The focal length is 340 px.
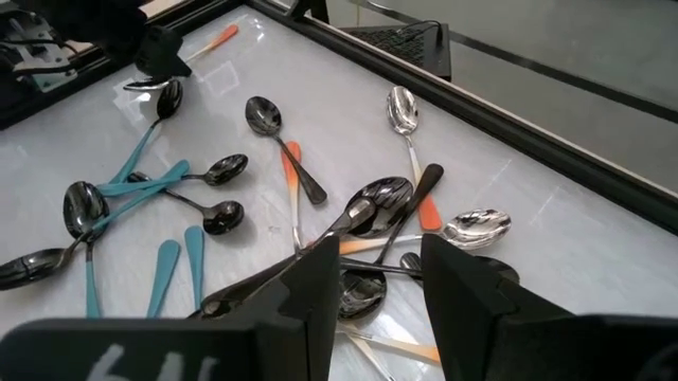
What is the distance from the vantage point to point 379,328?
259 millimetres

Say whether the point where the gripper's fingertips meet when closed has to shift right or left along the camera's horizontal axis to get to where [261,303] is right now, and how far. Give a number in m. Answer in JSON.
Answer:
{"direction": "left", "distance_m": 0.026}

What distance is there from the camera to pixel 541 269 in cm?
27.0

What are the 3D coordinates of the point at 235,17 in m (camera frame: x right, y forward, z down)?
(-0.182, 0.583, -0.299)

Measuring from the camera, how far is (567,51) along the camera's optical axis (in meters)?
1.734

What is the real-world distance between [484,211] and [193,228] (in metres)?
0.270

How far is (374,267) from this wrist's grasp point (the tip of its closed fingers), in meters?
0.178

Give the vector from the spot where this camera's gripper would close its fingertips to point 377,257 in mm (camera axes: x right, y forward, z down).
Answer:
(19, 183, 36)

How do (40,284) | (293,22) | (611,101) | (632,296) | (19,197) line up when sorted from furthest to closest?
1. (611,101)
2. (293,22)
3. (19,197)
4. (40,284)
5. (632,296)

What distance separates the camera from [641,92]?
150.6 centimetres

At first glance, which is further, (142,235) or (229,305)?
(142,235)

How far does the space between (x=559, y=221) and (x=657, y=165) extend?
1.412m

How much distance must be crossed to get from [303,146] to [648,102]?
177.2cm

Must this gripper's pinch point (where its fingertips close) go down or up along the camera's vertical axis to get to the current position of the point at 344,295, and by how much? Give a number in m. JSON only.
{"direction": "down", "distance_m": 0.060}

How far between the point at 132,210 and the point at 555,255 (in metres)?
0.399

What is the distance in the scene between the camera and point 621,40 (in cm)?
172.8

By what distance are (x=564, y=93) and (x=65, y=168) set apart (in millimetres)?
1822

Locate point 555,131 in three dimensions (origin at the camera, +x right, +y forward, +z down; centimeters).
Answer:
(89.4, 143.9, -25.7)

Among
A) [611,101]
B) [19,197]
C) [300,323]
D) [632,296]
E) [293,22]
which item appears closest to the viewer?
[300,323]

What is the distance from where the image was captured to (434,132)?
14.50 inches

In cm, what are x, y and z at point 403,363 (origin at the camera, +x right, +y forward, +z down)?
(4.3, 24.3, 12.1)

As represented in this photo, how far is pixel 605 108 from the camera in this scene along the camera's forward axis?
1.479 metres

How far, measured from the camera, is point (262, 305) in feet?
0.211

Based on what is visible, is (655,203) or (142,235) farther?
(142,235)

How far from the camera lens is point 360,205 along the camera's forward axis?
30.7 cm

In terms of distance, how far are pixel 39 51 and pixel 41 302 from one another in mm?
389

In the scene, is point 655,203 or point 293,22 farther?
point 293,22
